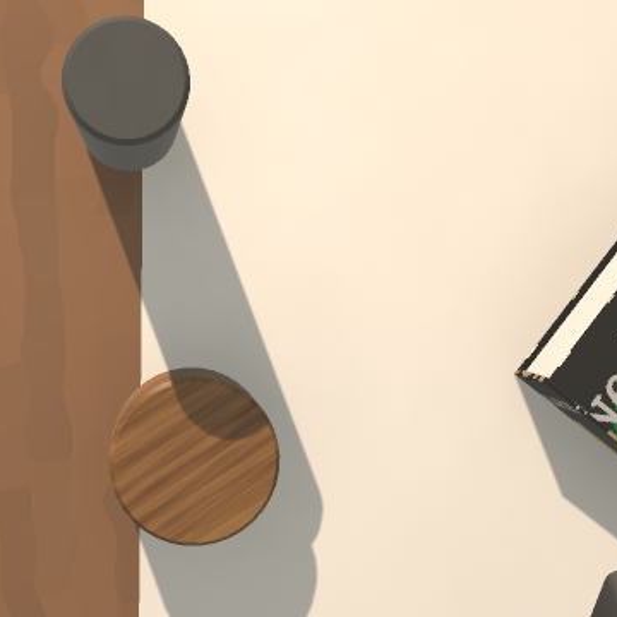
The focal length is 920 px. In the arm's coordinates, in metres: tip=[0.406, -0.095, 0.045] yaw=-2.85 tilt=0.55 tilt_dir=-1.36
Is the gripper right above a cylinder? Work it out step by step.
Cylinder: pixel (192, 456)
Where the gripper would land: (200, 443)
Gap right in the picture ≈ -0.002 m
Gap up in the picture ≈ -0.004 m
Picture right, in the arm's axes = (cos(yaw), sin(yaw)) = (cos(-2.85), sin(-2.85)) = (-0.958, -0.287)
Picture up, in the arm's axes = (-sin(yaw), cos(yaw)) = (0.287, -0.958)
Move = gap right · picture right + gap up · picture up = -0.002 · (-0.958, -0.287) + (-0.004) · (0.287, -0.958) = (0.001, 0.004) m
Target = tip + move = (0.406, -0.095) + (0.001, 0.004) = (0.407, -0.091) m
Length of the move = √(0.001² + 0.004²) = 0.004 m
Lined up (within 0.02 m)? 0.004 < 0.02, so yes
